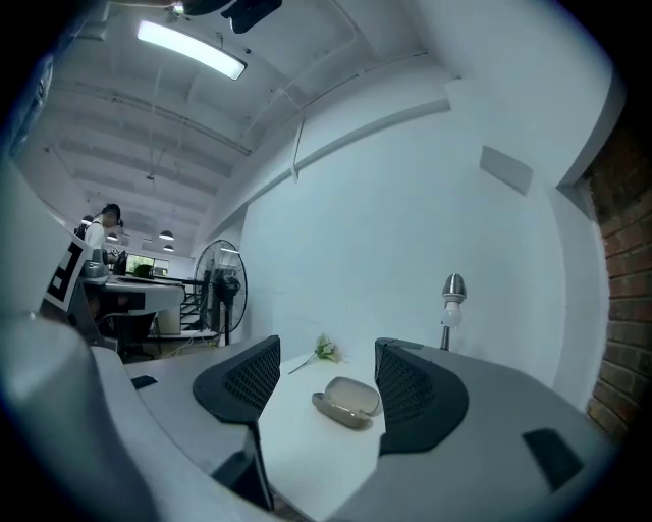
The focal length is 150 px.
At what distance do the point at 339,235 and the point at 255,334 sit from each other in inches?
45.23

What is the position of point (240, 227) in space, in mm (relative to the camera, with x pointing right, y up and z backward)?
(-1544, 607, -2508)

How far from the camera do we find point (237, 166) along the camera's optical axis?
105.10 inches

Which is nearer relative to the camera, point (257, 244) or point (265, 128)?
point (257, 244)

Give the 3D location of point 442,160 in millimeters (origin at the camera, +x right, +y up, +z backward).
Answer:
(535, 471, -540)

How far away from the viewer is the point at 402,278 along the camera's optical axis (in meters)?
0.597

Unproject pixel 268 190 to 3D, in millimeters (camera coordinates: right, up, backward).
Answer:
(-645, 785, -1537)

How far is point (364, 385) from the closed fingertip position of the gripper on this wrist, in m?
0.412

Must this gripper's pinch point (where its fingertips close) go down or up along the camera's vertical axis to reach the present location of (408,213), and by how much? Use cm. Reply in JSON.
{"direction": "up", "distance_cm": 26.8}

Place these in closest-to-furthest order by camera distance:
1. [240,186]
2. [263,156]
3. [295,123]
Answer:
1. [295,123]
2. [263,156]
3. [240,186]

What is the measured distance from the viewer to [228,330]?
3.605ft

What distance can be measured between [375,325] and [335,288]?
0.275 meters

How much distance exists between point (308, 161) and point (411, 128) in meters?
0.803

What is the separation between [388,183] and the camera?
70.2 centimetres

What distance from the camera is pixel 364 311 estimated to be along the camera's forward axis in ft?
2.218

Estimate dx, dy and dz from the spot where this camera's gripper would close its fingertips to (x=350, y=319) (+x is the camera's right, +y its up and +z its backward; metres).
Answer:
(0.120, -0.225, -0.603)

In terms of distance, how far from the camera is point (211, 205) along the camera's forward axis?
396.2 centimetres

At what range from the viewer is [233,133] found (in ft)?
5.986

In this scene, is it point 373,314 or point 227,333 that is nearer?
point 373,314

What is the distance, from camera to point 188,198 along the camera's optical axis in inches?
141.18

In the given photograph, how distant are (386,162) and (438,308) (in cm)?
75.6

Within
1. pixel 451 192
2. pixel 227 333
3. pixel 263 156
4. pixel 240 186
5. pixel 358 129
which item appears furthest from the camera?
pixel 240 186

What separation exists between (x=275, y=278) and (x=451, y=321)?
1105 millimetres

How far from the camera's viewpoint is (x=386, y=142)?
738 mm

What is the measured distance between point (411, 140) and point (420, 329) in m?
0.937

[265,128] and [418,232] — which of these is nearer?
[418,232]

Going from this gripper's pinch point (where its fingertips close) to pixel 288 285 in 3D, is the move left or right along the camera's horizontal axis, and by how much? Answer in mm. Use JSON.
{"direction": "left", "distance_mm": 259}
